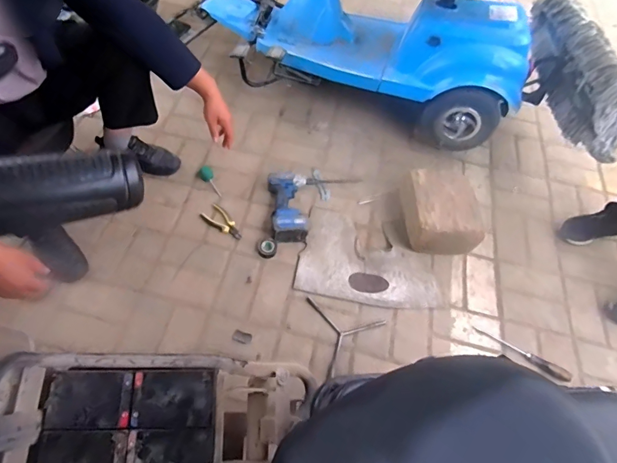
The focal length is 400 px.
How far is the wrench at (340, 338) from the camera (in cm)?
105.2
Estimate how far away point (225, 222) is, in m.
1.25
